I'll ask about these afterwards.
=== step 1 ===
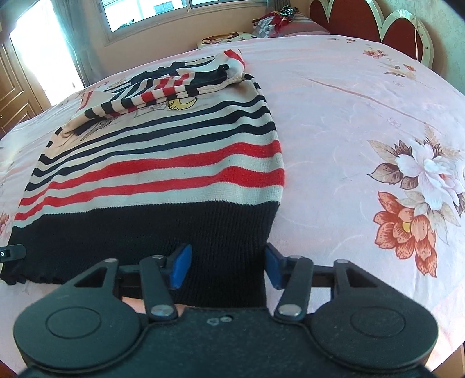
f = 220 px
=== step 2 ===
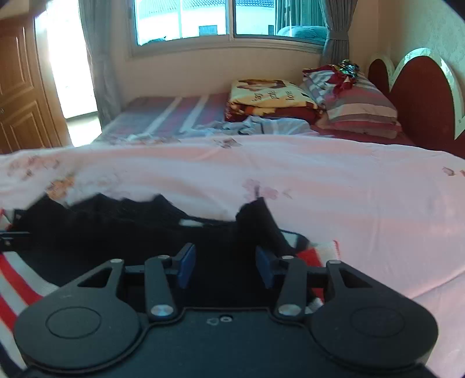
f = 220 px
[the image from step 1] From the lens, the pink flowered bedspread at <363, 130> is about 229 mm away.
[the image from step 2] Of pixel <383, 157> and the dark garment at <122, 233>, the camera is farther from pixel <383, 157>.
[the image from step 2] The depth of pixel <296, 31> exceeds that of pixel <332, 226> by 1315 mm.
